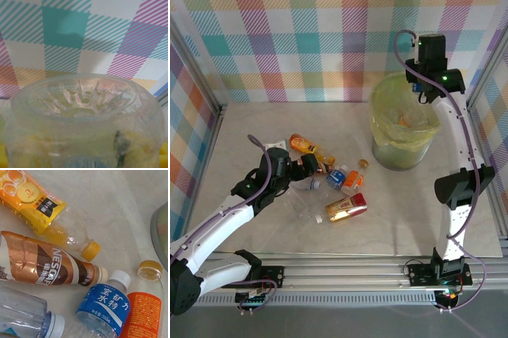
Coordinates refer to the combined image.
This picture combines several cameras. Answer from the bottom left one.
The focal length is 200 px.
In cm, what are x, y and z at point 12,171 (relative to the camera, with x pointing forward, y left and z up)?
(25.6, 9.3, 10.8)

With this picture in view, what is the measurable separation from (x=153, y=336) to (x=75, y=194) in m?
0.265

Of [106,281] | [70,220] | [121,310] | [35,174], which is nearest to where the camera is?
[121,310]

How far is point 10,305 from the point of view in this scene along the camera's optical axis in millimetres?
214

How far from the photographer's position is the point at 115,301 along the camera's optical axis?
25.8cm

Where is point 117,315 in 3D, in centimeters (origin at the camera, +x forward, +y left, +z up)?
(25.2, -4.1, -7.6)

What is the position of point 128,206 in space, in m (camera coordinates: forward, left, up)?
(0.429, -0.097, 0.102)

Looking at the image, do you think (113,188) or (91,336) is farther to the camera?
(113,188)

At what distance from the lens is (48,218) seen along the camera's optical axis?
262 millimetres

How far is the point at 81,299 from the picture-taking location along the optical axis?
307 mm

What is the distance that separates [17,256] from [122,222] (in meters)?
0.246

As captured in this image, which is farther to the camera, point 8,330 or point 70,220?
point 70,220

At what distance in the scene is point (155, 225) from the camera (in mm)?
424

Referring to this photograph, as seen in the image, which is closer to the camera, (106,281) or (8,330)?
(8,330)

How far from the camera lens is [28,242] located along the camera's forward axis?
0.772 ft

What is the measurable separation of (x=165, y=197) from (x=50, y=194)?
35.0 cm

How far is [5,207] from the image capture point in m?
0.300

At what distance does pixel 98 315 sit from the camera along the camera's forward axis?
24.6 centimetres

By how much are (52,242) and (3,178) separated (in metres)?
0.105

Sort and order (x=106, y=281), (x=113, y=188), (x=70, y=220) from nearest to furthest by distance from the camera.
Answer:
(x=70, y=220) → (x=106, y=281) → (x=113, y=188)

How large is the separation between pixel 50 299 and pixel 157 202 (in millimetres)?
354

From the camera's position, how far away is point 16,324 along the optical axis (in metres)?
0.215

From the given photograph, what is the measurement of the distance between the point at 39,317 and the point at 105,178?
32.4cm
